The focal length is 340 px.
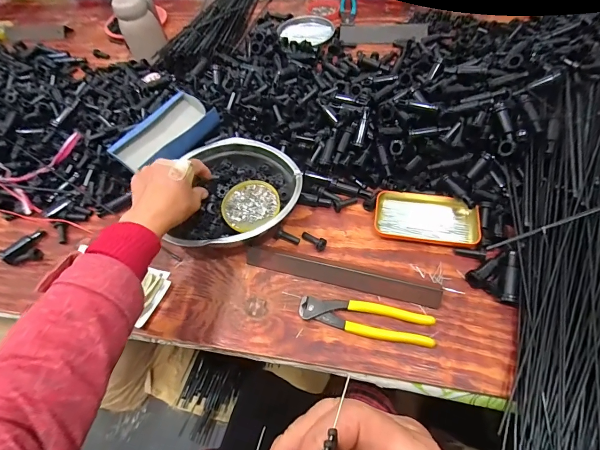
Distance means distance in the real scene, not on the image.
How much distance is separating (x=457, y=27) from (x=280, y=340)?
794 millimetres

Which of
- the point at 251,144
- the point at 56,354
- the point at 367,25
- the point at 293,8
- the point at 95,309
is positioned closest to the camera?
the point at 56,354

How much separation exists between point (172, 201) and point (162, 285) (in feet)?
0.445

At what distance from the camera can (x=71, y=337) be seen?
29.2cm

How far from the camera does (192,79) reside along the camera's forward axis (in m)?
0.650

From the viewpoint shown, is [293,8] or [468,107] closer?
[468,107]

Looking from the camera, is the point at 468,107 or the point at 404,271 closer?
the point at 404,271

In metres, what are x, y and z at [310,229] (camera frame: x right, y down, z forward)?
(0.017, 0.007, 0.514)

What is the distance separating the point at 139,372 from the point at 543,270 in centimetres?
112.9

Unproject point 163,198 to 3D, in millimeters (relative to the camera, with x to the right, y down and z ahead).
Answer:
(-163, -32, 410)

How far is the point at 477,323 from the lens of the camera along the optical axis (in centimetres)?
42.1

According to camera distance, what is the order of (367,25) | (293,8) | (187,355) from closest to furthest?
(367,25) → (293,8) → (187,355)

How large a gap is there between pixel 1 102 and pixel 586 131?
40.75 inches

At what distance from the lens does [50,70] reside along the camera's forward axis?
2.707ft

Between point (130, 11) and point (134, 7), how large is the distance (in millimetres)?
13

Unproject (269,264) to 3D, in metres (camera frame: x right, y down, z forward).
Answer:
(-0.044, 0.057, 0.491)

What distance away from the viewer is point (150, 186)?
419 mm

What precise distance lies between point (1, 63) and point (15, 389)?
903mm

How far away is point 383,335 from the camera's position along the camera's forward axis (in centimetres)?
41.8

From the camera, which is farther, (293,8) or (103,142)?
(293,8)

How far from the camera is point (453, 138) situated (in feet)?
1.689

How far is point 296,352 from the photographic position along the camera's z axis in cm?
41.9

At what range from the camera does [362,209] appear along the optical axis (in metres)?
0.524
